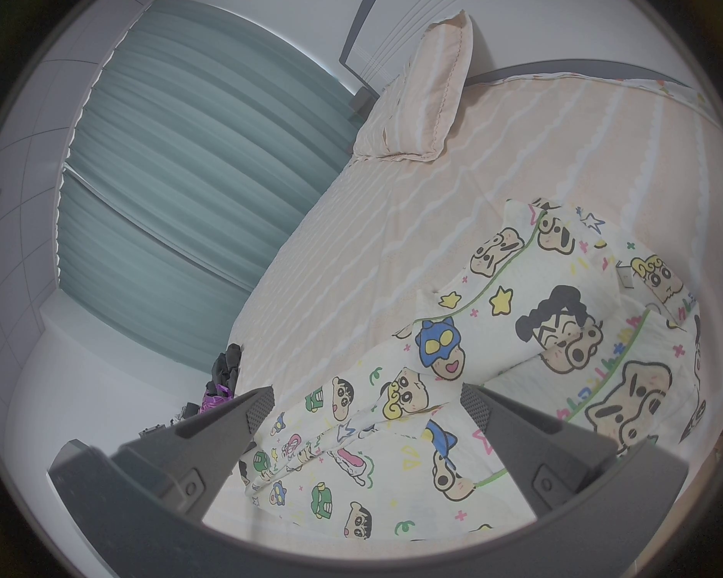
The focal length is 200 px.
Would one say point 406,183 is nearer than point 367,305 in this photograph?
No

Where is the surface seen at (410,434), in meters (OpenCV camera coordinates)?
(0.035, 0.105, 0.121)

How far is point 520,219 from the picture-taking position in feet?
0.446

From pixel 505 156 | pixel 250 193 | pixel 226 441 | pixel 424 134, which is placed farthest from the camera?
pixel 250 193

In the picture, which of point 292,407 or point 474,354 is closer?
point 474,354

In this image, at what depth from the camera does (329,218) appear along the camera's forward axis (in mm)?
686

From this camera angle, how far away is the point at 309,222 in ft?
3.214

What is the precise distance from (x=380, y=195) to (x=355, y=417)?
1.430ft

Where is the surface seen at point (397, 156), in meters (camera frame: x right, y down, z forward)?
(0.098, -0.360, 0.480)

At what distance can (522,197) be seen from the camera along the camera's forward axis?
0.168 m

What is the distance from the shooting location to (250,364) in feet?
1.992

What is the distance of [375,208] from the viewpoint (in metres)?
0.430

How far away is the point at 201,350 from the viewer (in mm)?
1849

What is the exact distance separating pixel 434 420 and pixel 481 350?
0.188 ft

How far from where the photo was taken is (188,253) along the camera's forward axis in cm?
131.7

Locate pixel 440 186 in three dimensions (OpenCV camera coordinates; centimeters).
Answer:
(12.6, -16.5, 28.7)

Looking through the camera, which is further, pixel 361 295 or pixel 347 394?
pixel 361 295

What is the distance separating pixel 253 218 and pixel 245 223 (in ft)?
0.245

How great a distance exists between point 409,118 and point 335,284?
410 millimetres

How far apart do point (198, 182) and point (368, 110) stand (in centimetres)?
129.1

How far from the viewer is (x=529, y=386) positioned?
86 millimetres

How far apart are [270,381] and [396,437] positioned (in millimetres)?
376

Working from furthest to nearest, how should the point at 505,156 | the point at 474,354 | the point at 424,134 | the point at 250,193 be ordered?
the point at 250,193 → the point at 424,134 → the point at 505,156 → the point at 474,354
